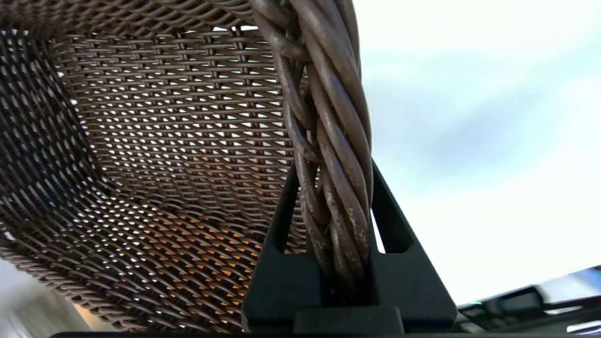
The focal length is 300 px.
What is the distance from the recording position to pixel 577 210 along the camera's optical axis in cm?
30.1

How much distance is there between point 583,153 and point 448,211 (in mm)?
136

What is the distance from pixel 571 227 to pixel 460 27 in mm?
233

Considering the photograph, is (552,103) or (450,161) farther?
(450,161)

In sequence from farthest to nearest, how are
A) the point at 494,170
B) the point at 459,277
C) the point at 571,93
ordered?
the point at 459,277 > the point at 494,170 > the point at 571,93

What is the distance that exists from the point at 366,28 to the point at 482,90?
14.3cm

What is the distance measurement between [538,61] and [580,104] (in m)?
0.06

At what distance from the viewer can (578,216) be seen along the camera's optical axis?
0.30 m

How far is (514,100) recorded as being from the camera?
30.0 cm

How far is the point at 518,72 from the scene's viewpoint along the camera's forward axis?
0.959 feet

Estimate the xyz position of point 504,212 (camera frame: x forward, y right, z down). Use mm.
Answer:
(333, 225, 47)

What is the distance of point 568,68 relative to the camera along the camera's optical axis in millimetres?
275

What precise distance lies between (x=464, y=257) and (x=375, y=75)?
245mm

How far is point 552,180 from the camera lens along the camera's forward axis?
0.30 metres

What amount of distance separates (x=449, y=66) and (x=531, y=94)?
0.264 ft

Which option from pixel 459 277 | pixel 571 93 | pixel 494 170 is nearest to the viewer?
pixel 571 93

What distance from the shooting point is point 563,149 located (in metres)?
0.29

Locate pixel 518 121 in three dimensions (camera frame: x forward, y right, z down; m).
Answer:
(0.304, 0.219, -0.050)

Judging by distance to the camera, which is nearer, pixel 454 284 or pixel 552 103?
pixel 552 103

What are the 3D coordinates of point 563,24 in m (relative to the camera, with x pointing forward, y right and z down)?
(0.268, 0.233, -0.130)

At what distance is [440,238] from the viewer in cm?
37.5

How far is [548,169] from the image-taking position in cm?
30.3
